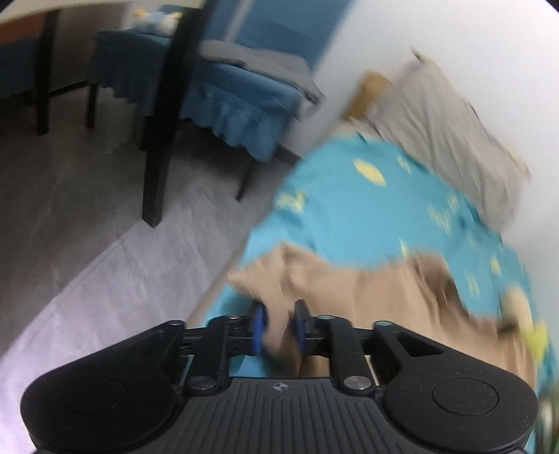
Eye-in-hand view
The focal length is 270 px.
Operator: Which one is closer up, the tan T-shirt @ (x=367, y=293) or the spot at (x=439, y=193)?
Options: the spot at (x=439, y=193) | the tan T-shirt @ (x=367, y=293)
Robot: the tan T-shirt @ (x=367, y=293)
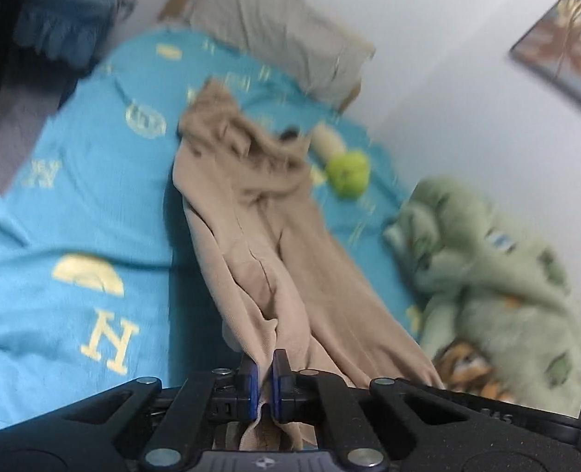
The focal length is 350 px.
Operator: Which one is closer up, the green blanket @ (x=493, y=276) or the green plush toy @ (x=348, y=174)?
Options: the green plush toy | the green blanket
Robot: the green blanket
